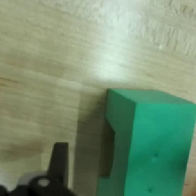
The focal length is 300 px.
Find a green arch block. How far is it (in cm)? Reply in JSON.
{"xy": [159, 153], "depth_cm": 14.9}
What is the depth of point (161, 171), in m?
0.152
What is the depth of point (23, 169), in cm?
17.6
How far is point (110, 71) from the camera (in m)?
0.175
